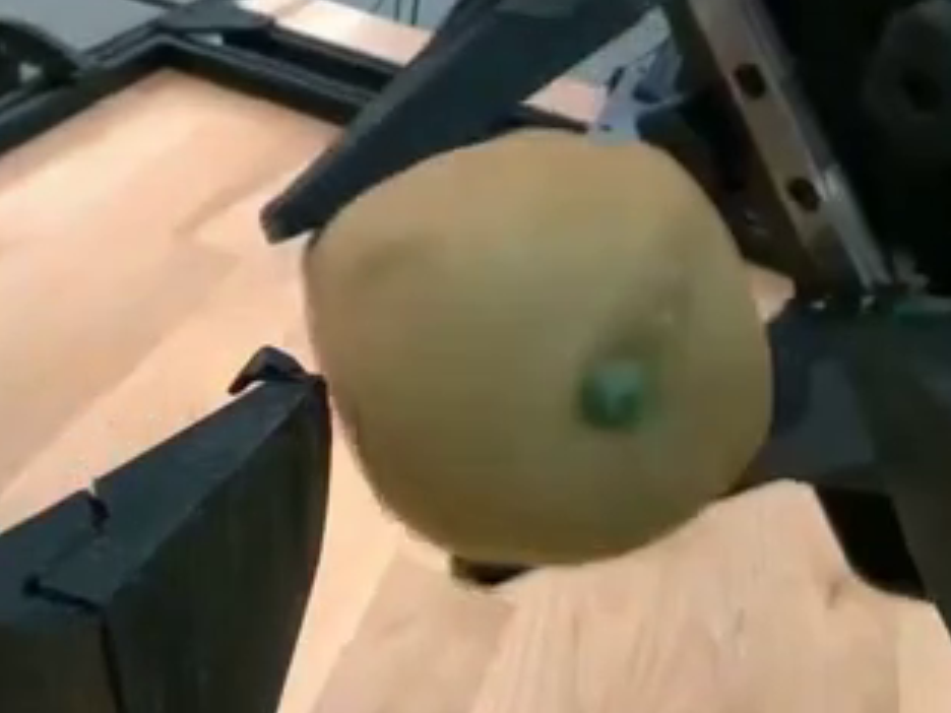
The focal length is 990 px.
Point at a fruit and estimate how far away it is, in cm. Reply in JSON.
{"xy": [534, 318], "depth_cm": 8.8}
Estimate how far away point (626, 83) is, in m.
0.713
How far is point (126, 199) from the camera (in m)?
0.520
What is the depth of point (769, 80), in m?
0.150
